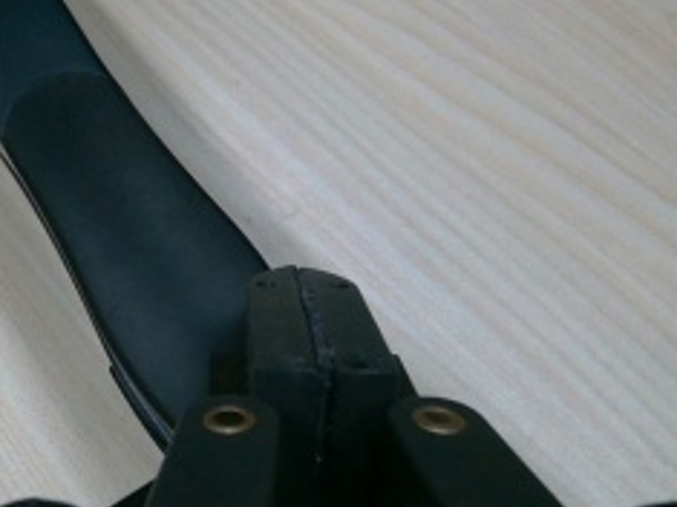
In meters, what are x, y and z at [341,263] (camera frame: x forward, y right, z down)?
(0.205, 0.000, 0.003)

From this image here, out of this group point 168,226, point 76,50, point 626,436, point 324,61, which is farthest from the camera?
point 324,61

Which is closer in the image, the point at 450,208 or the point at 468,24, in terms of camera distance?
the point at 450,208

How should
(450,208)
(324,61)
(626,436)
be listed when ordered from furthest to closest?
(324,61) > (450,208) > (626,436)

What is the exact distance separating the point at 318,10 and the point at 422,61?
0.045 meters

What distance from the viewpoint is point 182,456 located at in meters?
0.062

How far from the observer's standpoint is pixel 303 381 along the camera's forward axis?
0.078 m

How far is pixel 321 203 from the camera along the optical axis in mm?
213

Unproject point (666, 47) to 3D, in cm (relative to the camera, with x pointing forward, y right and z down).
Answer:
(25.0, 11.7, -7.4)

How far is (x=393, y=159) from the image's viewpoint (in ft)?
0.728

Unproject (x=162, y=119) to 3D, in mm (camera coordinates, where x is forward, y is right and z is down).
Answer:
(222, -64, -48)

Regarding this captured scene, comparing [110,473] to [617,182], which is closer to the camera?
[110,473]

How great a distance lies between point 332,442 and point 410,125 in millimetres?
167

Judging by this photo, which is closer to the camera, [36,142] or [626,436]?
[36,142]

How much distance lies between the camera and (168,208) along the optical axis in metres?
0.144

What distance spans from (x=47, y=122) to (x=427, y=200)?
4.81 inches

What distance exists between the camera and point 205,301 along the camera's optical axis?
5.04 inches

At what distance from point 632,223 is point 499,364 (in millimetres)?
67

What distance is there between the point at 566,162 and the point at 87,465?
18.3 cm

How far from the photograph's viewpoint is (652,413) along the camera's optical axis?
194 mm

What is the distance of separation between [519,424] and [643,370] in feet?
0.136

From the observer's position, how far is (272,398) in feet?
0.254

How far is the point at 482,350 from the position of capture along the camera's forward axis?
0.197 m
